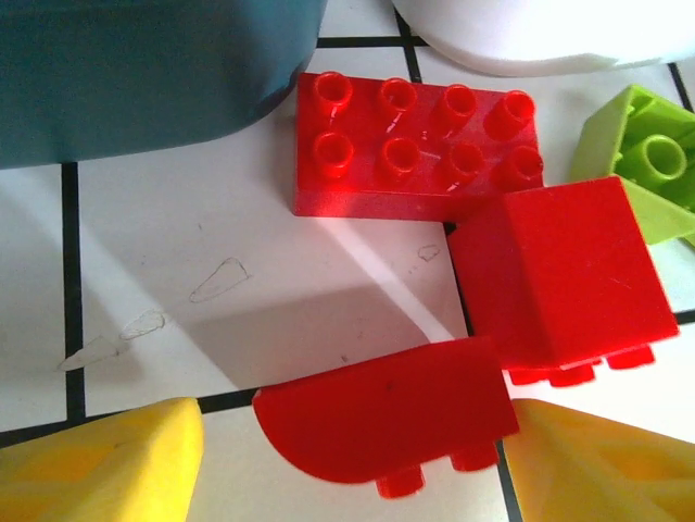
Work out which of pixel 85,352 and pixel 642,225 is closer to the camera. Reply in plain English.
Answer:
Between pixel 85,352 and pixel 642,225, the lens is nearest to pixel 85,352.
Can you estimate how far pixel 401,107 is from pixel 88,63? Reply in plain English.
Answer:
The actual distance between pixel 88,63 and pixel 401,107 is close to 0.07 m.
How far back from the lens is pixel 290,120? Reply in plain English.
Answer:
The distance from the camera to pixel 290,120 is 0.12 m.
